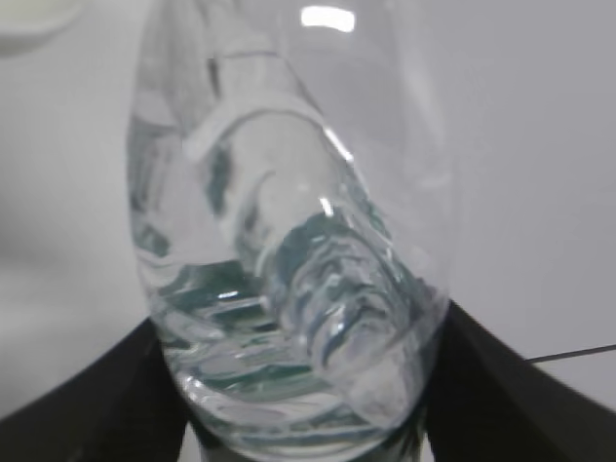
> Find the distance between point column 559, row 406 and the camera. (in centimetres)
~7.1 cm
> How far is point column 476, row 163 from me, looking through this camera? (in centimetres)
~36.5 cm
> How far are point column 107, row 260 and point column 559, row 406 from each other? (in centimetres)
~21.5 cm
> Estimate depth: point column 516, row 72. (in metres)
~0.355 m
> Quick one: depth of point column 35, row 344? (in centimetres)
~19.3 cm
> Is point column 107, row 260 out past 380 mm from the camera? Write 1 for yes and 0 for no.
0
